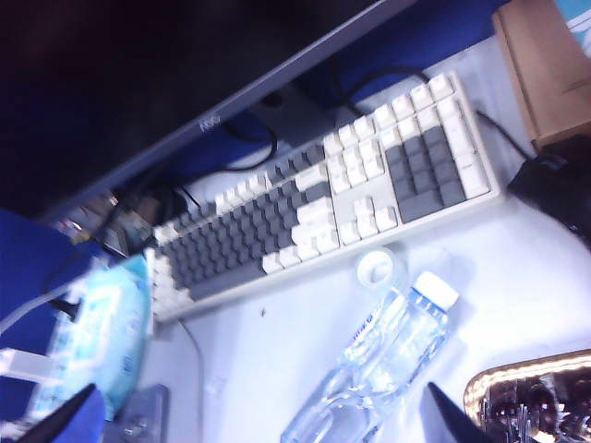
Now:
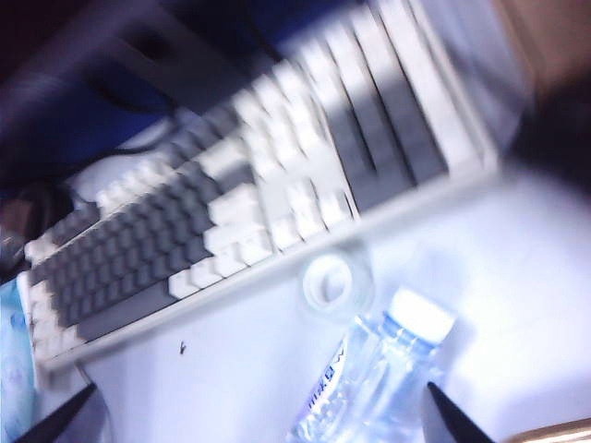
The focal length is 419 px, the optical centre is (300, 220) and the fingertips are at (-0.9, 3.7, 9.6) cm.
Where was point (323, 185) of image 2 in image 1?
[379, 201]
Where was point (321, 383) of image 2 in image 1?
[364, 324]
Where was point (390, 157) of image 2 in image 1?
[427, 187]
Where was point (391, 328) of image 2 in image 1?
[414, 296]
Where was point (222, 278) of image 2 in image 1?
[300, 261]
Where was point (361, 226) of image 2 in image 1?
[403, 231]
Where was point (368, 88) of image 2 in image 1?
[417, 137]
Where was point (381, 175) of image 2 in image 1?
[420, 199]
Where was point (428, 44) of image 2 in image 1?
[460, 111]
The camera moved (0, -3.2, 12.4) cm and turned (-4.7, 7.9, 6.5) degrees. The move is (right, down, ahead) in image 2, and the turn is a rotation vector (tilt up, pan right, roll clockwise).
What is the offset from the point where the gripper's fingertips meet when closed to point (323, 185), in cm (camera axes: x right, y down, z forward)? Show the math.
Same point in image 1: (379, 201)
Lens distortion: small, but the parallax is too slight for a reliable depth
Depth ≈ 27.5 cm
Right of the camera = (x − centre x) × depth ÷ focal length = (323 − 300) × 27.5 ÷ 419 = 1.5 cm
Down from the camera = (y − centre y) × depth ÷ focal length = (185 − 220) × 27.5 ÷ 419 = -2.3 cm
From the fingertips = (right, down, depth) − fingertips = (1.5, -2.3, 27.5) − (-0.9, 3.7, 9.6) = (2.4, -6.0, 17.9) cm
If I closed now, would that point be between the fingertips? no
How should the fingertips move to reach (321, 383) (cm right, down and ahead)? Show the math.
Same point in image 1: (364, 324)
Lens distortion: small
Corrected for the turn = (364, 324) rotated by (4.7, -7.9, -6.5) degrees = (314, 283)
Shift in y = 283 − 383 = -100 px
Pixels from centre = 283 − 220 = 63 px
Depth = (focal length × move down − pixels from centre × move ahead) ÷ shift = (419 × (-3.2) − 63 × 12.4) ÷ (-100) = (-1340.8 − 781.2) ÷ (-100) = -2122 ÷ (-100) = 21.2 cm
Right of the camera = (x − centre x) × depth ÷ focal length = (321 − 300) × 21.2 ÷ 419 = 1.1 cm
Down from the camera = (y − centre y) × depth ÷ focal length = (383 − 220) × 21.2 ÷ 419 = 8.2 cm
From the fingertips = (right, down, depth) − fingertips = (1.1, 8.2, 21.2) − (-0.9, 3.7, 9.6) = (2.0, 4.5, 11.6) cm
If I closed now, would that point be between the fingertips? no
